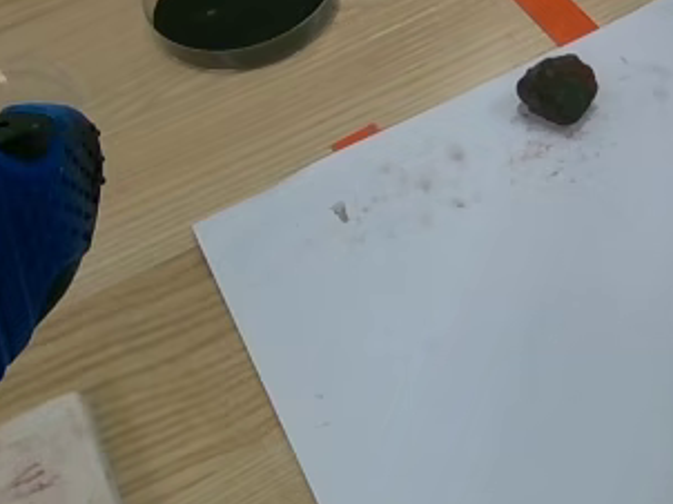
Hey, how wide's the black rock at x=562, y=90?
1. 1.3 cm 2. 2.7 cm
2. 2.7 cm
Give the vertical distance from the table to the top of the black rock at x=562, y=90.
1.8 cm
